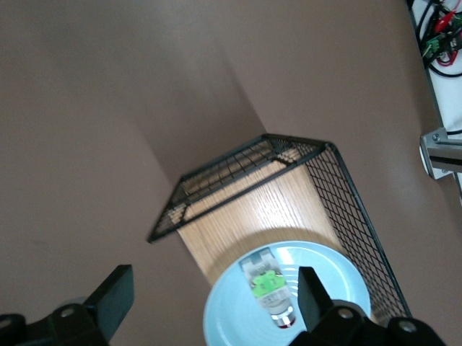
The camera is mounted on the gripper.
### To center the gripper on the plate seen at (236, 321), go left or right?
Right.

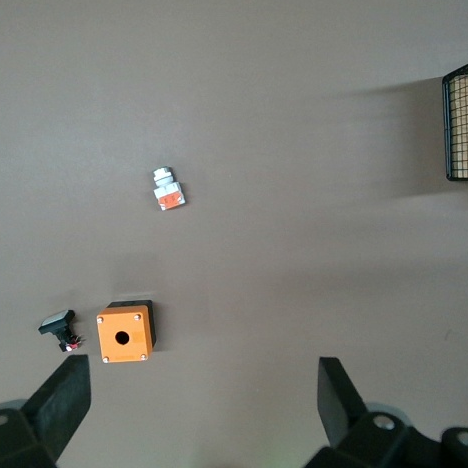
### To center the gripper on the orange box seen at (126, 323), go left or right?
Left.

